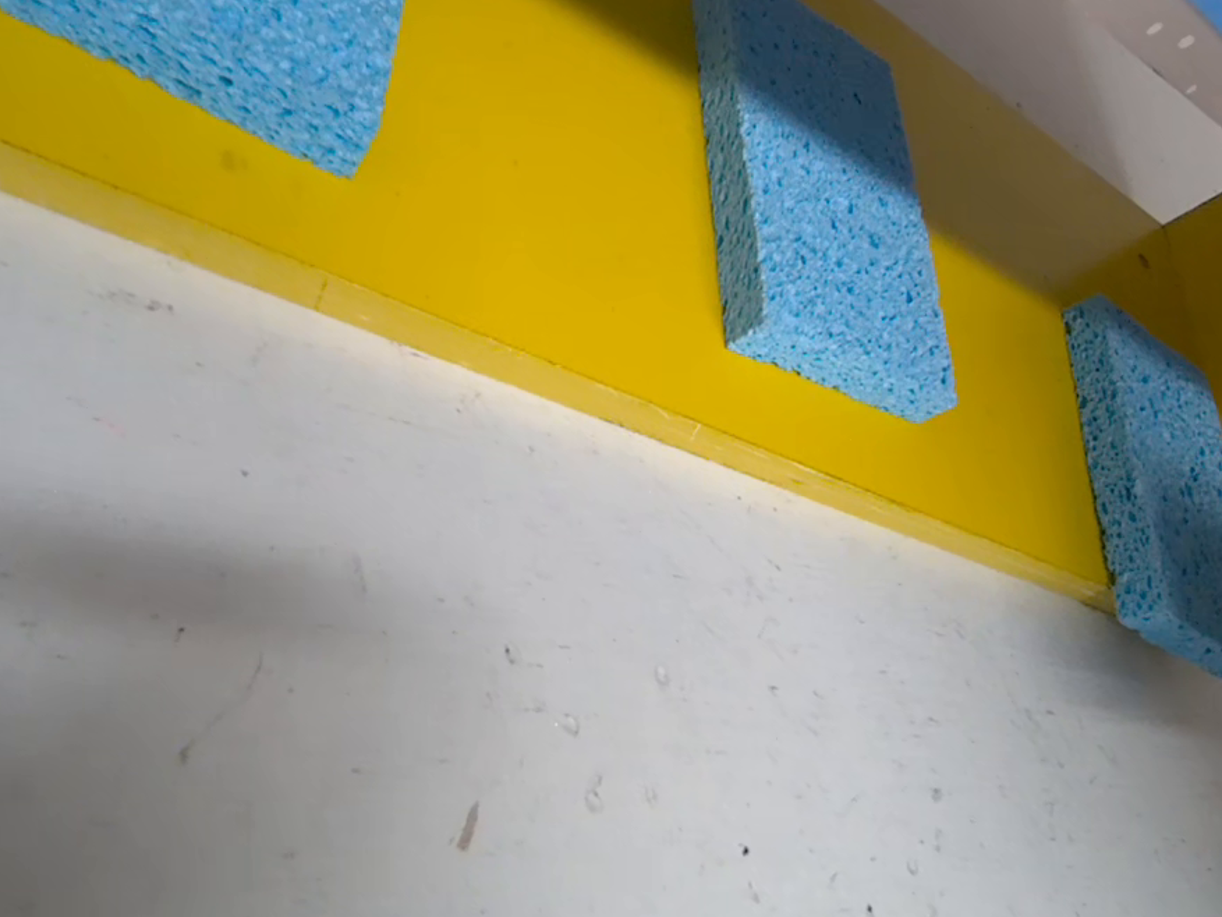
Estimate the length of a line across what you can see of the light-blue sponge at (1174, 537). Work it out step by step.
True size ~ 12.5 cm
Opposite edges: (1118, 306), (1207, 669)
Size in pixels = sqrt((1207 - 1118)**2 + (669 - 306)**2) = 374 px
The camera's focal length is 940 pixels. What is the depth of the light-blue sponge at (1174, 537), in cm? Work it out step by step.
Depth = focal length * true size / size in pixels = 940 * 12.5 / 374 = 31.4 cm
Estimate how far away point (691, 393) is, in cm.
22.6
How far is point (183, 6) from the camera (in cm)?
16.0
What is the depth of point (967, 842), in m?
0.25
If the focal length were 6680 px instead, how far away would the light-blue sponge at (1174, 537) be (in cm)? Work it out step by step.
Depth = focal length * true size / size in pixels = 6680 * 12.5 / 374 = 223.3 cm
